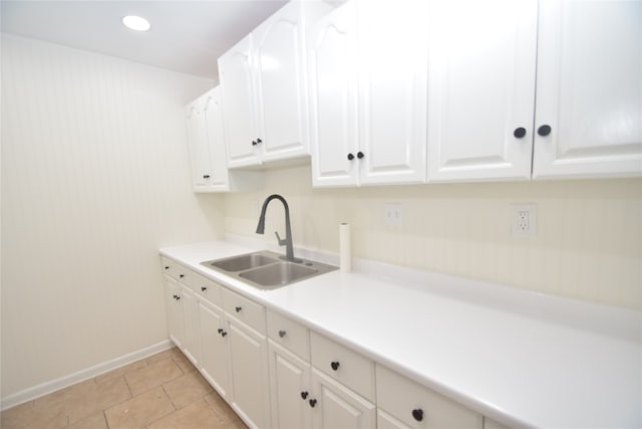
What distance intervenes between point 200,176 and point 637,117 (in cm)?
252

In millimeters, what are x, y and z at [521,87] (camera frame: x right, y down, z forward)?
(560, -354, 771)

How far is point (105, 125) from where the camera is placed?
6.98ft

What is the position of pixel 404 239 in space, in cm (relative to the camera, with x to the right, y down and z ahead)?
(42, 13, 138)

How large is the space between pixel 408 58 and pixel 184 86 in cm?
223

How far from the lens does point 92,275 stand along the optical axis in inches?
83.9

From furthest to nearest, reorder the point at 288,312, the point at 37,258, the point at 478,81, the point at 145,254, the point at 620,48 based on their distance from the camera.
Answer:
the point at 145,254 > the point at 37,258 > the point at 288,312 > the point at 478,81 > the point at 620,48

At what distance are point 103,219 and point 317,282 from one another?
186 cm

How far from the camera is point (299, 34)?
4.37 feet

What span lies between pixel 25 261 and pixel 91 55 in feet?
5.05

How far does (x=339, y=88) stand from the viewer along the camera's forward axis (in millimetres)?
1208

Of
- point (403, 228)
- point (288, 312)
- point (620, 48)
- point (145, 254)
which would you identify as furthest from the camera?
point (145, 254)

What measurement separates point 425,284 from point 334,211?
684 millimetres

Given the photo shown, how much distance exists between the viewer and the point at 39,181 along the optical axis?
190 cm

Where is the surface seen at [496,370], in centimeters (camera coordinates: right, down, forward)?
(45, 40, 71)

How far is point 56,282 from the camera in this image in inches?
78.6

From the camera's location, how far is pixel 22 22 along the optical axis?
5.39 ft

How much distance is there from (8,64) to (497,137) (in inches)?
110

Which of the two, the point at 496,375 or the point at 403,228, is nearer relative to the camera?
the point at 496,375

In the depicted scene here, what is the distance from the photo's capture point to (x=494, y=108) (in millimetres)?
825

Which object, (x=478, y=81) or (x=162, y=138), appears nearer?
(x=478, y=81)

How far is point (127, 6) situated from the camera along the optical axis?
1.52m

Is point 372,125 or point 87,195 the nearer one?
point 372,125
